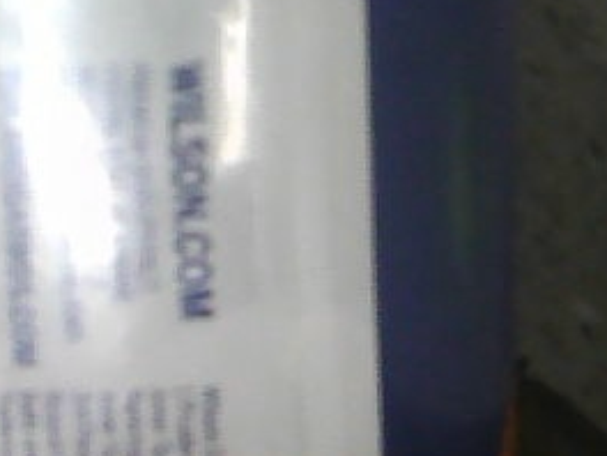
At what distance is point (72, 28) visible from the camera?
0.088 m

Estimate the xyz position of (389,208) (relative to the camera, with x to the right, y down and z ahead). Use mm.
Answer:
(7, -2, 95)

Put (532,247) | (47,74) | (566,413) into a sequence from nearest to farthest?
(47,74) < (566,413) < (532,247)

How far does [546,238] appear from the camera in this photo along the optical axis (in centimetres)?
20.3

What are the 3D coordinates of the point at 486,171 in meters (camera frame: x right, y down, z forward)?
(0.016, -0.005, 0.102)

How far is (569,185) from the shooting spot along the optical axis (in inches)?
7.96

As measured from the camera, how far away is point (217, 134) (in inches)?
3.52

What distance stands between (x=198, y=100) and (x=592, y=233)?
128mm

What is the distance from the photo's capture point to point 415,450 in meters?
0.099

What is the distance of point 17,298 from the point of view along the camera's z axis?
0.300ft

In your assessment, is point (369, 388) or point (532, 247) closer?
point (369, 388)

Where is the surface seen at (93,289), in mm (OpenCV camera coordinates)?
(-17, 5, 91)

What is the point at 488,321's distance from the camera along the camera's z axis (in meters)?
0.105

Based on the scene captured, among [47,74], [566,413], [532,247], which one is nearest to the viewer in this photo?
[47,74]

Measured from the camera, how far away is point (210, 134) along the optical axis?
89 millimetres

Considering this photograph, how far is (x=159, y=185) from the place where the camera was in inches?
3.53

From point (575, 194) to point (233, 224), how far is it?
0.405 ft

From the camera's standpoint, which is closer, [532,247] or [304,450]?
[304,450]

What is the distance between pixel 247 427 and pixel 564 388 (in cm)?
12.3
